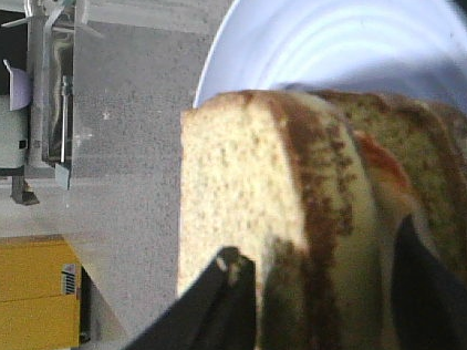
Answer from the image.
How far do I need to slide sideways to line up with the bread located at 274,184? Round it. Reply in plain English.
I'd say 1cm to the left.
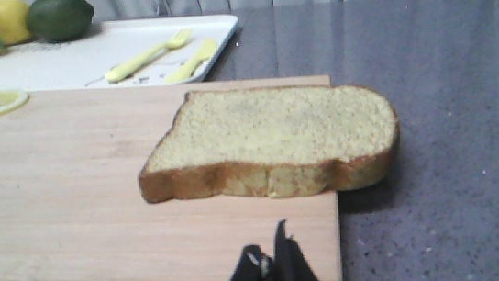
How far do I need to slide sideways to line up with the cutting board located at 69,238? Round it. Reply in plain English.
I'd say 10cm to the left.
